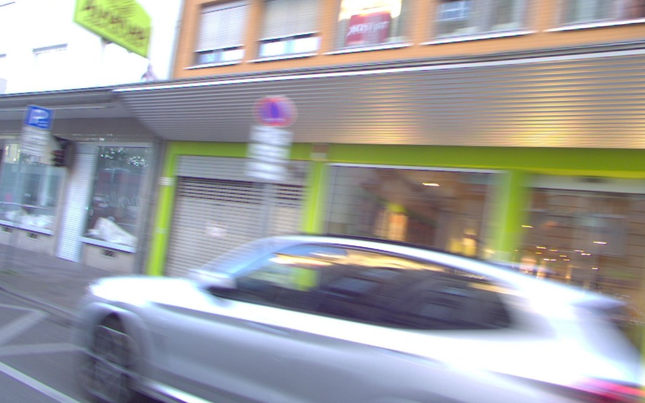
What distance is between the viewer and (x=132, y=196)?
19.6m

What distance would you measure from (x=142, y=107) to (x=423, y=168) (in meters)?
6.14

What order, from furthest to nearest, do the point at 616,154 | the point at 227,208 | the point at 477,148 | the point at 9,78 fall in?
the point at 9,78 > the point at 227,208 > the point at 477,148 > the point at 616,154

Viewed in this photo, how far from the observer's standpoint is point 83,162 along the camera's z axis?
1319cm

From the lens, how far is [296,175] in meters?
9.23

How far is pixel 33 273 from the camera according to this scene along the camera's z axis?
33.4 feet

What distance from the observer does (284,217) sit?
9.27 m

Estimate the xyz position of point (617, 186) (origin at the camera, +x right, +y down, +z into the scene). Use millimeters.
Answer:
(4175, -202, 6489)

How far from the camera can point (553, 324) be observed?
2.38 m

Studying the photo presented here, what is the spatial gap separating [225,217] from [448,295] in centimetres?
810

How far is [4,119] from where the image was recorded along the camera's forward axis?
51.1 feet

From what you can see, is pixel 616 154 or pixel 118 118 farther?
pixel 118 118

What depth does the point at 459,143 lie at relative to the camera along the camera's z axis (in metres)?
7.34

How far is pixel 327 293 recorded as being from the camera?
2993 mm

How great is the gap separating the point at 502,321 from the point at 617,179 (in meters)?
4.93

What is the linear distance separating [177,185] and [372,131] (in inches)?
212

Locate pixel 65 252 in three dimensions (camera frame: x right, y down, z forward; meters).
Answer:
(-7.09, 1.39, 13.01)

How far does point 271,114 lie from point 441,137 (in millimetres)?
2664

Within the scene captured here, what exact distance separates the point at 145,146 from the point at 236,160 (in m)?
3.10

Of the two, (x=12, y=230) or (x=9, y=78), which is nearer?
(x=12, y=230)

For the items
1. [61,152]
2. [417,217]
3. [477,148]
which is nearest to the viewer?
[477,148]

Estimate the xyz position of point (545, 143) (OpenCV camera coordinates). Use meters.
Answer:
(3.19, -0.79, 6.62)
